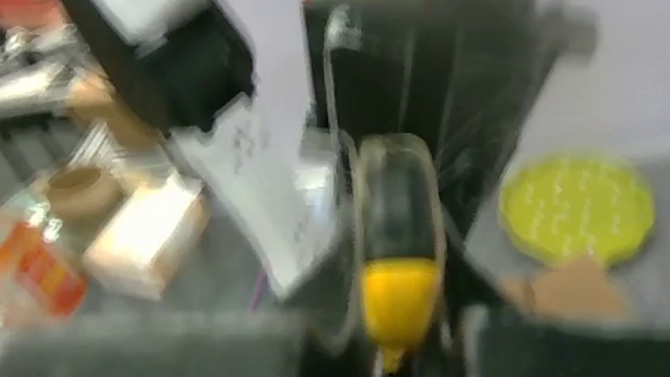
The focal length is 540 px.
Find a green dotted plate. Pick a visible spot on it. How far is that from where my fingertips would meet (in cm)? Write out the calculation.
Where the fingertips would meet: pixel (401, 215), depth ≈ 14.9 cm
Green dotted plate: pixel (569, 208), depth ≈ 71.8 cm
Forward = object depth - fingertip depth = 71.8 - 14.9 = 56.9 cm
Right of the fingertips ≈ 21.6 cm
Down from the fingertips ≈ 7.0 cm
Total distance = sqrt(forward^2 + right^2 + down^2) = sqrt(56.9^2 + 21.6^2 + 7.0^2) = 61.3 cm
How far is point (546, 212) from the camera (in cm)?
71.9
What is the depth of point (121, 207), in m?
0.76
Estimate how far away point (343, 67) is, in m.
0.13
